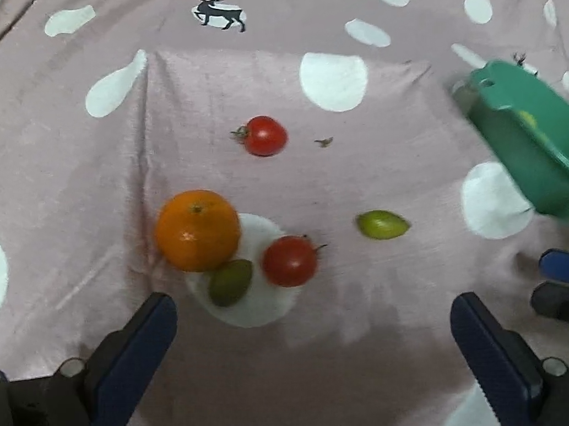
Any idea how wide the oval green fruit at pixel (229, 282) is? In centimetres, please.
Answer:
2.1
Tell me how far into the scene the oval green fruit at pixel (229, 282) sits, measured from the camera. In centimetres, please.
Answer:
15.9
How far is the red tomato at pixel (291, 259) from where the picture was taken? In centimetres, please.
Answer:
16.9
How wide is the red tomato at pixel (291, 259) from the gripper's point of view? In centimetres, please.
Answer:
2.9
